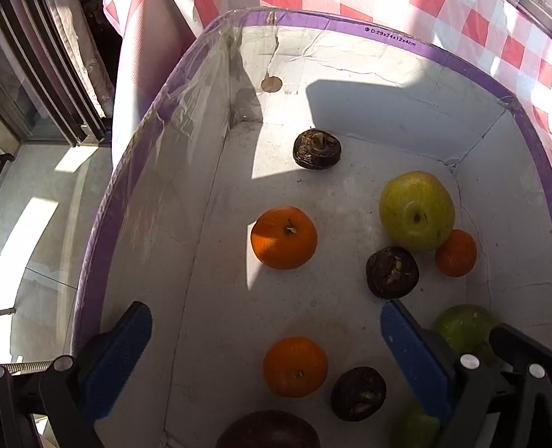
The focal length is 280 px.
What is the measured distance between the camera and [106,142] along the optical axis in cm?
107.0

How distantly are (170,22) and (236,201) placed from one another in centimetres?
14.3

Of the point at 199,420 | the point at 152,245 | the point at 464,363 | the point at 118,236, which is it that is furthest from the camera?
the point at 199,420

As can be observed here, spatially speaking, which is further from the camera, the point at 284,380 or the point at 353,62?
the point at 353,62

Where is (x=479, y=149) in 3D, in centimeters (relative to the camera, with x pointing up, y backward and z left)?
(7.0, -20.7, -19.2)

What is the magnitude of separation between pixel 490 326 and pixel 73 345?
226 mm

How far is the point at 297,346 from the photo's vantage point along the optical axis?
0.162 m

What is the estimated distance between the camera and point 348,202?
0.750ft

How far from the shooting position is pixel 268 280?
0.200 m

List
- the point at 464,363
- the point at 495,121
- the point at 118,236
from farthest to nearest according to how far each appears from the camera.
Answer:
the point at 495,121 → the point at 118,236 → the point at 464,363

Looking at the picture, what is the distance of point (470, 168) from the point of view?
222mm

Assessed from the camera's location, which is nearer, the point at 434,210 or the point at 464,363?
the point at 464,363

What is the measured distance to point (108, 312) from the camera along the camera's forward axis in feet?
0.299

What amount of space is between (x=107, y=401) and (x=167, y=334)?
3.95 inches

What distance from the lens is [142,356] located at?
12.4 cm

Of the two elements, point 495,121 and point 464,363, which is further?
point 495,121

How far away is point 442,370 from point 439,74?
0.211 m

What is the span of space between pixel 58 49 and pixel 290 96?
3.500 ft

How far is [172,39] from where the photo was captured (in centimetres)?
12.4

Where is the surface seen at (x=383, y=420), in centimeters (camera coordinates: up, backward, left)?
(-14.7, -16.2, -8.2)

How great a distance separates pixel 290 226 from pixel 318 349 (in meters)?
0.082

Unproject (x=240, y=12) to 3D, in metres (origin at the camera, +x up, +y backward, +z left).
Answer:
(0.137, -0.143, 0.022)

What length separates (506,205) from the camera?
17.3 cm
